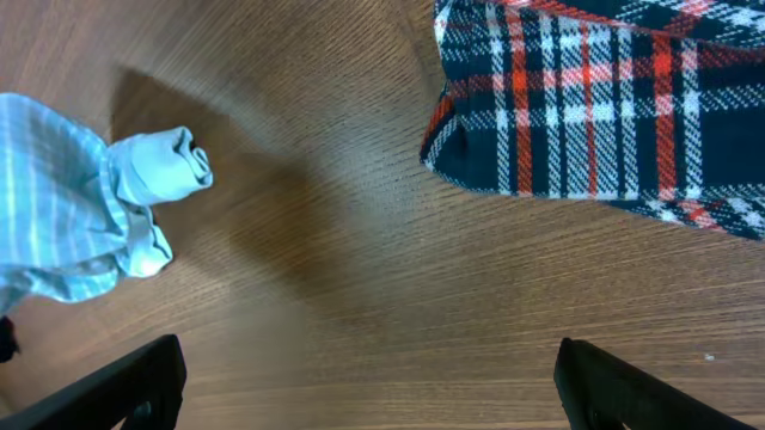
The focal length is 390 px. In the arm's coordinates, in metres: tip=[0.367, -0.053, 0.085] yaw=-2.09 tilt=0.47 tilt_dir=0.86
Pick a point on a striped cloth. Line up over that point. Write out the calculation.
Striped cloth: at (601, 103)
Going straight down, the gripper lands at: (474, 227)
Offset right in the picture: about 0.041 m
Offset up in the picture: about 0.057 m
Picture right, in the arm's axes = (cos(yaw), sin(yaw)) = (cos(-2.09), sin(-2.09)) = (-0.496, -0.868)
Picture up, in the arm's axes = (-sin(yaw), cos(yaw)) = (0.868, -0.496)
Move = offset right * picture right + offset up * picture up = 0.041 * (-0.496, -0.868) + 0.057 * (0.868, -0.496) = (0.029, -0.064) m
New position = tip + move = (0.367, -0.053) + (0.029, -0.064) = (0.396, -0.117) m
Length of the move = sqrt(0.029^2 + (-0.064)^2) = 0.070 m
Already lined up (within 0.02 m)? 0.070 >= 0.02, so no
